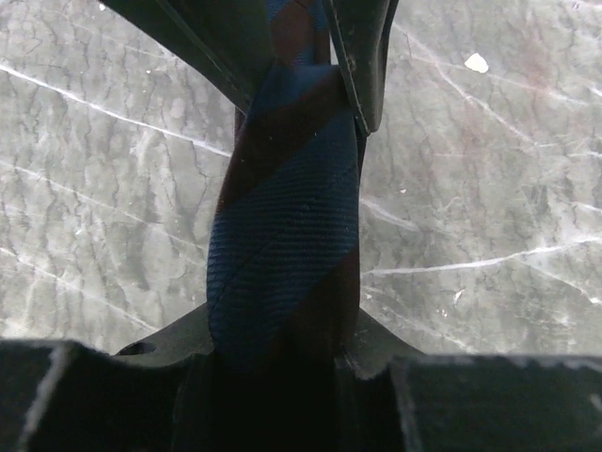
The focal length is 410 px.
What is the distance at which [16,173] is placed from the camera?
0.180 metres

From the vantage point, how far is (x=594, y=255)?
151mm

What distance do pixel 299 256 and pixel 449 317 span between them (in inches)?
3.47

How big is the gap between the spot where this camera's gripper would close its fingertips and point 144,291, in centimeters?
5.9

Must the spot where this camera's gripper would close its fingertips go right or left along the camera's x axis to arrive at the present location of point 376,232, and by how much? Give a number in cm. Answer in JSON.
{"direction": "right", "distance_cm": 3.4}

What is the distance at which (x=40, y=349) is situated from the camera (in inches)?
1.35

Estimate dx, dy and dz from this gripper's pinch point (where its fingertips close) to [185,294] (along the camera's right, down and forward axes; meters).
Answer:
(-0.041, 0.008, 0.010)

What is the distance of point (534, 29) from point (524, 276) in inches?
4.44

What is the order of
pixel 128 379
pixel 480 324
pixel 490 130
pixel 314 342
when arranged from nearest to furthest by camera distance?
pixel 128 379
pixel 314 342
pixel 480 324
pixel 490 130

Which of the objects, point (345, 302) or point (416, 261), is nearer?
point (345, 302)

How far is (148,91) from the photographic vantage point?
186 millimetres

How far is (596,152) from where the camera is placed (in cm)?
16.2

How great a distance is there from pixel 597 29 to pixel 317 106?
15.5 centimetres

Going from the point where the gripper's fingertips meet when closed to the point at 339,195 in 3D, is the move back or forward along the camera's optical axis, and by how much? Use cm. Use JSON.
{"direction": "back", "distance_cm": 5.4}

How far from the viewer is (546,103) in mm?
170

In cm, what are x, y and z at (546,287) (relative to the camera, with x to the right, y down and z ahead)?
(9.2, 2.3, 14.9)

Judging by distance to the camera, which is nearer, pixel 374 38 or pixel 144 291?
pixel 374 38

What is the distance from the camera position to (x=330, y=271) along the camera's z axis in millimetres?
88

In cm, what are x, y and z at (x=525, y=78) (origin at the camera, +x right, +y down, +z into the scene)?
(9.7, -6.4, 17.3)

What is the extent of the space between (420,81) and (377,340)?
0.441 feet

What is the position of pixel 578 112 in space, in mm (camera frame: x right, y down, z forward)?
(116, -48, 167)

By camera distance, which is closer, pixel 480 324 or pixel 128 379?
pixel 128 379

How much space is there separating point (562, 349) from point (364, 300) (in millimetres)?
72

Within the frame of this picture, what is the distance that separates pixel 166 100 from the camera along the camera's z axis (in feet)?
0.605

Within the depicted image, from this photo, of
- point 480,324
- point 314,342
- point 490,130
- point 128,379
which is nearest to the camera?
point 128,379

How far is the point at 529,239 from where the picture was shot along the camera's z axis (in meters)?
0.155

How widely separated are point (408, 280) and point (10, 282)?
160mm
